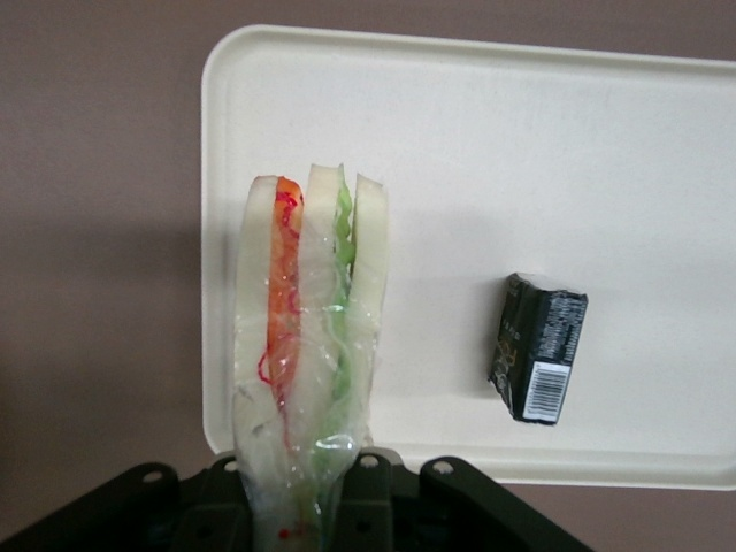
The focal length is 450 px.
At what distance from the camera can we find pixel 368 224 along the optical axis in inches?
6.23

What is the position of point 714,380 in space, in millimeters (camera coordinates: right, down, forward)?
(229, 66, 296)

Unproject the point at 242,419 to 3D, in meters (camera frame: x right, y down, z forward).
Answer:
(-0.035, 0.037, 0.119)

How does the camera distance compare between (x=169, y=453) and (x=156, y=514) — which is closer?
(x=156, y=514)

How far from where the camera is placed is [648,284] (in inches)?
11.13

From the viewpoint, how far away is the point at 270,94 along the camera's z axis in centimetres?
25.7

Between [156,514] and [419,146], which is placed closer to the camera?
[156,514]

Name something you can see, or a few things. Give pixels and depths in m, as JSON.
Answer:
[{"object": "tray", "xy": [575, 138], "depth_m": 0.265}, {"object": "sandwich", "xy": [305, 334], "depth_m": 0.132}, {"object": "small black packet", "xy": [537, 347], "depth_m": 0.233}]

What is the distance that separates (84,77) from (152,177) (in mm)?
66

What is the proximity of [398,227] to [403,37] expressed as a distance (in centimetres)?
10.8

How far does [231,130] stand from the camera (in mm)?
260

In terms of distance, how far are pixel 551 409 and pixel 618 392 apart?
88mm

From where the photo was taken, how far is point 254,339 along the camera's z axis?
0.433 feet

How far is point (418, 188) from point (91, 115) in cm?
19.6

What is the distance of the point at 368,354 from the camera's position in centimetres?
13.4

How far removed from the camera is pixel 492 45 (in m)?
0.253

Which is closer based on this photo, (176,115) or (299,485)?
(299,485)

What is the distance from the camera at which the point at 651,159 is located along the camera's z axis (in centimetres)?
26.9
